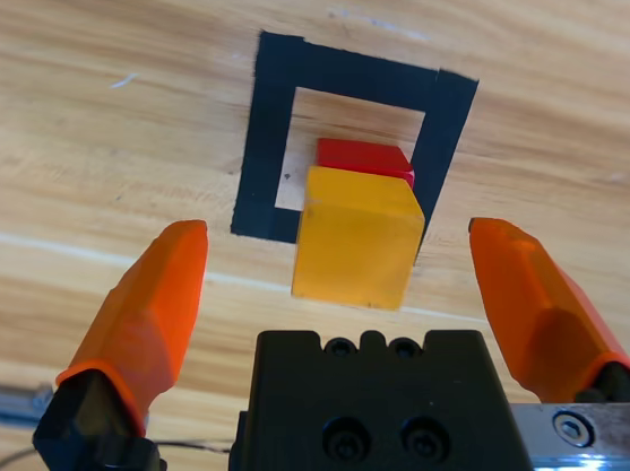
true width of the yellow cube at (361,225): 41 mm.
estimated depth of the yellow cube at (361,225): 148 mm.
